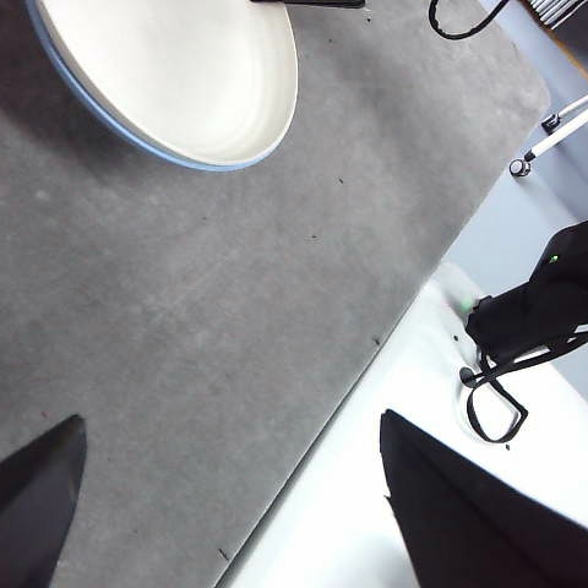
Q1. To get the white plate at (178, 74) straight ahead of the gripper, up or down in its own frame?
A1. up

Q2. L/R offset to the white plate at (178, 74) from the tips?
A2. 4.0 centimeters left

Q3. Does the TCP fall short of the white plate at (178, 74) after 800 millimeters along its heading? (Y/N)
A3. N

